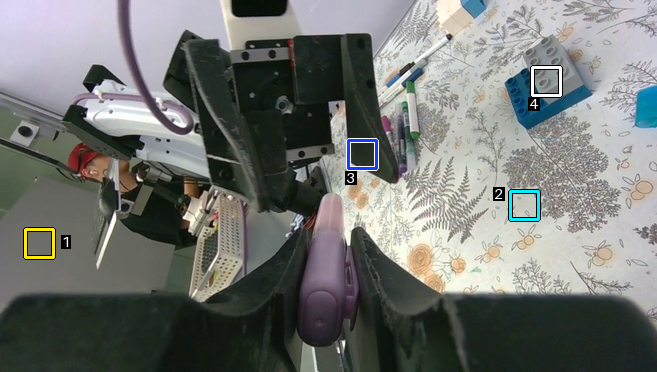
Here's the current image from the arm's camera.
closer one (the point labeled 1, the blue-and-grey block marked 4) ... the blue-and-grey block marked 4
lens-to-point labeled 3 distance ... 24.3 cm
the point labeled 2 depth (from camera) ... 33.7 cm
